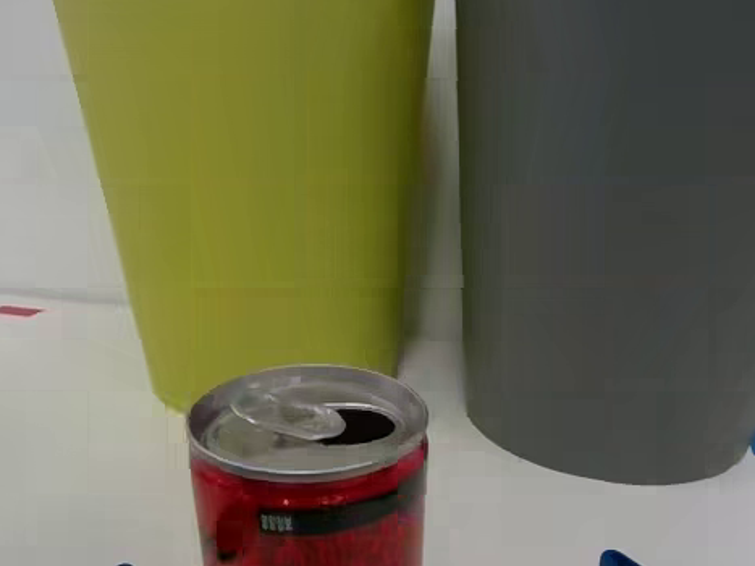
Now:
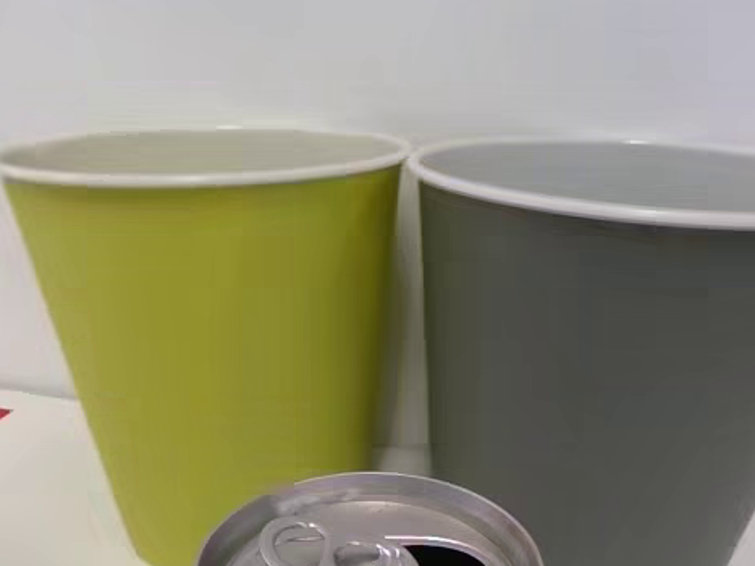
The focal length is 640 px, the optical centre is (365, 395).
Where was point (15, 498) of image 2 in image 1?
[45, 365]
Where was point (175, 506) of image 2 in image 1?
[201, 330]
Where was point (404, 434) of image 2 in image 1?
[433, 324]
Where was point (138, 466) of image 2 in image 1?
[166, 285]
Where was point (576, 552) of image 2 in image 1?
[608, 342]
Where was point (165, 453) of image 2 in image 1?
[193, 264]
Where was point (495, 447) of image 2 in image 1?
[523, 229]
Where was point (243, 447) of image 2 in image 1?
[270, 257]
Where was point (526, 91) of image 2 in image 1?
out of view
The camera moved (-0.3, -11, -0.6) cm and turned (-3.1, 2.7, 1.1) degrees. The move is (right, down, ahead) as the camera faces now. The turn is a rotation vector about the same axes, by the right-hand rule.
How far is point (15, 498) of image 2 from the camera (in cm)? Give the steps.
In image 1: (45, 365)
Lens distortion: small
Without the rotation = (45, 365) rotated by (3.1, -2.7, -1.1) degrees = (4, 336)
Parallax in y = 336 - 498 = -162 px
Pixels from centre = 336 - 395 = -59 px
Depth = (focal length * move down - pixels from centre * move ahead) / parallax = (640 * (-11) - (-59) * (-0.6)) / (-162) = (-7040 - 35.4) / (-162) = -7075.4 / (-162) = 43.7 cm
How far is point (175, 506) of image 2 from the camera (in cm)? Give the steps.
In image 1: (201, 330)
Lens distortion: small
Without the rotation = (201, 330) rotated by (3.1, -2.7, -1.1) degrees = (166, 297)
Parallax in y = 297 - 506 = -209 px
Pixels from centre = 297 - 395 = -98 px
Depth = (focal length * move down - pixels from centre * move ahead) / parallax = (640 * (-11) - (-98) * (-0.6)) / (-209) = (-7040 - 58.8) / (-209) = -7098.8 / (-209) = 34.0 cm
